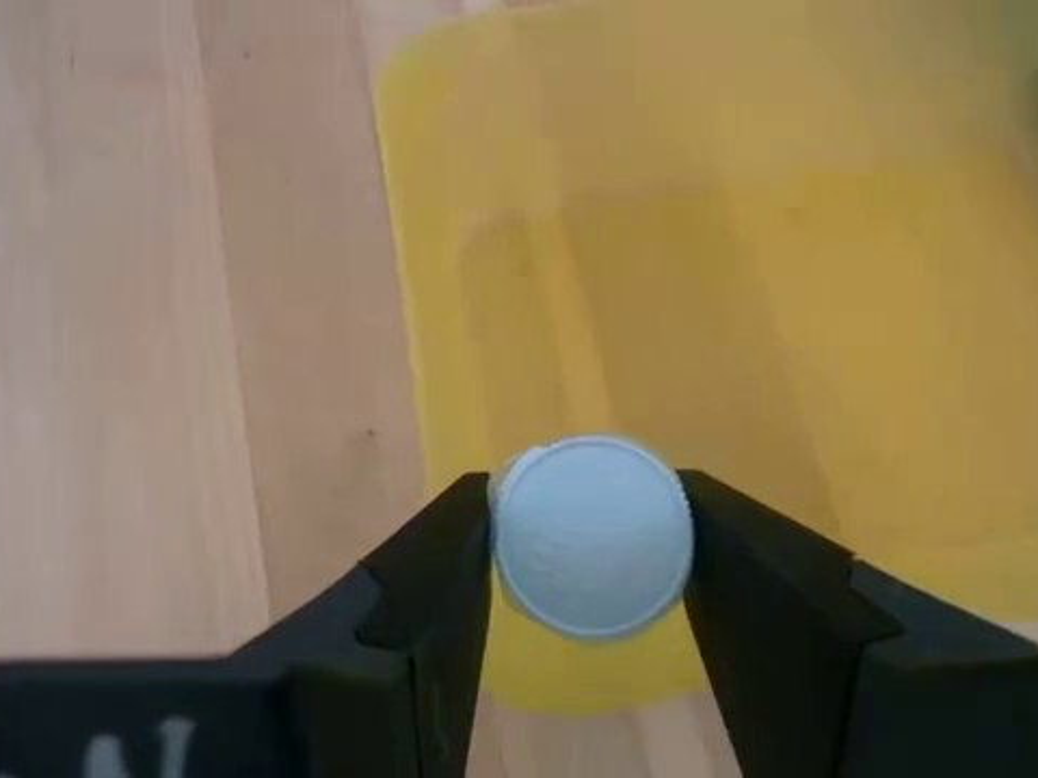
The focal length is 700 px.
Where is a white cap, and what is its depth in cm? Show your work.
Location: (593, 511)
Edge pixels: (588, 437), (597, 638)
Span in the image = sqrt((597 - 588)^2 + (638 - 437)^2) = 201 px
Physical span: about 2.7 cm
Depth = focal length * physical span / span in the image = 700 * 2.7 / 201 = 9.4 cm
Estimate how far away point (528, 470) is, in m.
0.098
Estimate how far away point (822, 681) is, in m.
0.064
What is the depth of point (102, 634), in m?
0.170
